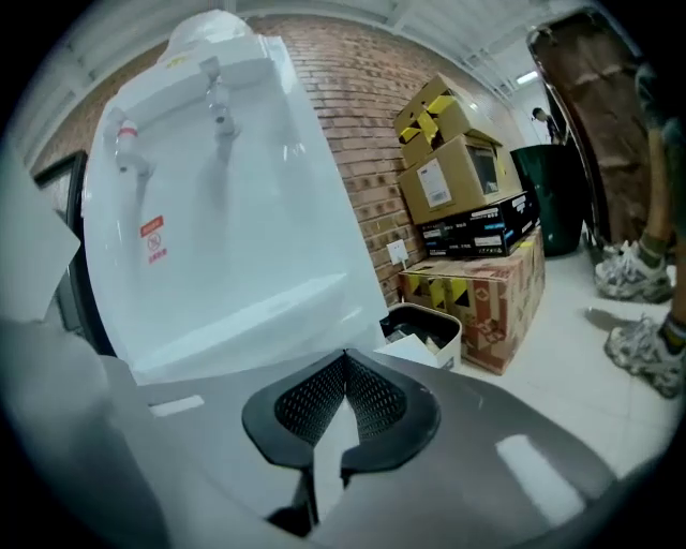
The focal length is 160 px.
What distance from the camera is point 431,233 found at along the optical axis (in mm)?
635

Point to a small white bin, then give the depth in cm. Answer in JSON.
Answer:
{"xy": [429, 326], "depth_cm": 44.1}

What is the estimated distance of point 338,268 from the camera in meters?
0.15

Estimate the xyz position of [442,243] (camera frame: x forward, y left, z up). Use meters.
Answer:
(0.603, -0.397, 0.111)

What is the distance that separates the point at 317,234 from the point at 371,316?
0.309ft

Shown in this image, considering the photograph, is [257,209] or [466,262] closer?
[257,209]

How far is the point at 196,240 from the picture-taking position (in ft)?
0.40

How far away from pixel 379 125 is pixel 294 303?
898 millimetres

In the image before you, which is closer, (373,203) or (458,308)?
(458,308)

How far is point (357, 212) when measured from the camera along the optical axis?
0.61 meters

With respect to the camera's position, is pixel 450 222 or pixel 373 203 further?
pixel 373 203

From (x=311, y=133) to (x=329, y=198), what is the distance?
0.239 ft

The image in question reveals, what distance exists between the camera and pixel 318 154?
13.4 centimetres

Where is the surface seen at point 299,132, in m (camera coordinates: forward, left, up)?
(0.129, 0.046, 0.138)

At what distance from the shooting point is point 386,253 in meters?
0.65

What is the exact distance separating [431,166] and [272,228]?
593 millimetres

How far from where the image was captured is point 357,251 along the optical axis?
146 millimetres

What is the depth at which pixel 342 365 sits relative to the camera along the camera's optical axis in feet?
0.33
